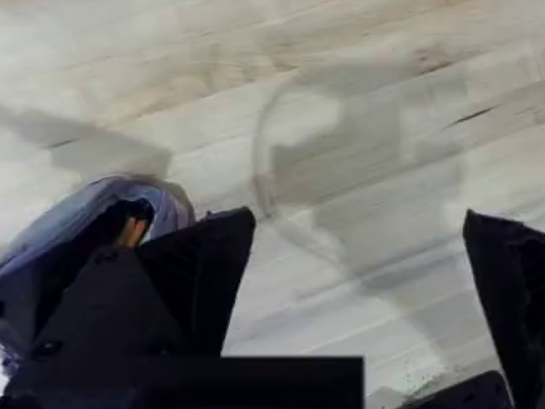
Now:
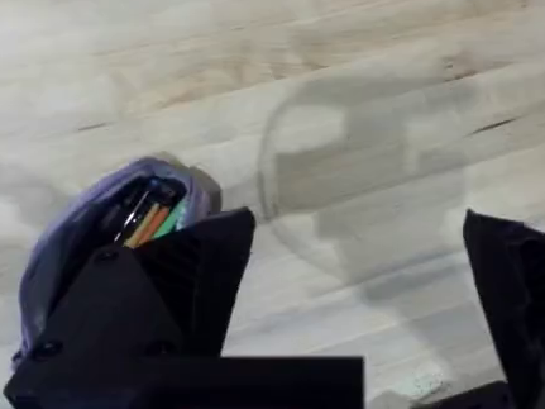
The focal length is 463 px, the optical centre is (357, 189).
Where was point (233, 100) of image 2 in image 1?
[205, 107]
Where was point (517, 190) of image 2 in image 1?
[499, 179]
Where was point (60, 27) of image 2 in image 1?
[23, 42]
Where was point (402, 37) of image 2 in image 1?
[374, 32]
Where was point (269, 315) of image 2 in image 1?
[258, 320]
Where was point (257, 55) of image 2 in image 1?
[227, 59]
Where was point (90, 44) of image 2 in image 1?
[55, 59]
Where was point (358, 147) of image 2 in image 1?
[336, 146]
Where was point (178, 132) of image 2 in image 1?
[152, 142]
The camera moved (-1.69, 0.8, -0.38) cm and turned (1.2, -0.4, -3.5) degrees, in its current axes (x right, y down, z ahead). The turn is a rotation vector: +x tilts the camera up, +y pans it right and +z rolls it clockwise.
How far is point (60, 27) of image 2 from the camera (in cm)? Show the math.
In image 1: (23, 42)
Lens distortion: small
Corrected for the turn = (23, 42) rotated by (-1.2, 0.4, 3.5) degrees = (39, 34)
Disparity in x = 39 - 60 = -21 px
Pixels from centre = 39 - 357 = -318 px
Depth = (focal length * move right - pixels from centre * move ahead) / disparity = (463 * (-1.69) - (-318) * (-0.38)) / (-21) = (-782.47 - 120.84) / (-21) = -903.31 / (-21) = 43.0 cm
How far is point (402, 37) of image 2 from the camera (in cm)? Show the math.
In image 1: (374, 32)
Lens distortion: small
Corrected for the turn = (374, 32) rotated by (-1.2, 0.4, 3.5) degrees = (386, 44)
Disparity in x = 386 - 402 = -16 px
Pixels from centre = 386 - 357 = 29 px
Depth = (focal length * move right - pixels from centre * move ahead) / disparity = (463 * (-1.69) - 29 * (-0.38)) / (-16) = (-782.47 - (-11.02)) / (-16) = -771.45 / (-16) = 48.2 cm
